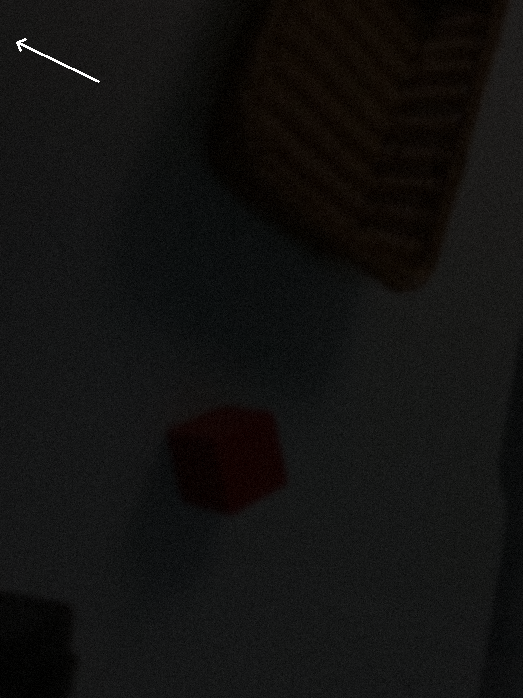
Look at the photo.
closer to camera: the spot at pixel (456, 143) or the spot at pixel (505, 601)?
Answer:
the spot at pixel (456, 143)
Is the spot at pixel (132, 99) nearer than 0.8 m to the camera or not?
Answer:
yep
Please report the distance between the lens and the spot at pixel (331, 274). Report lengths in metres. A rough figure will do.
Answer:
0.58 m
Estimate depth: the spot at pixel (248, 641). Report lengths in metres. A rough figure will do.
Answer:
0.53 m
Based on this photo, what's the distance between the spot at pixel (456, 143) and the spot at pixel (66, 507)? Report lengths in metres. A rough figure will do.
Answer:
0.37 m
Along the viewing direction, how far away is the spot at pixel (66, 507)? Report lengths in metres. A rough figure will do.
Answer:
0.43 m
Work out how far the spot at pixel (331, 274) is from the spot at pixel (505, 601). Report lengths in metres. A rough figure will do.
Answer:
0.41 m
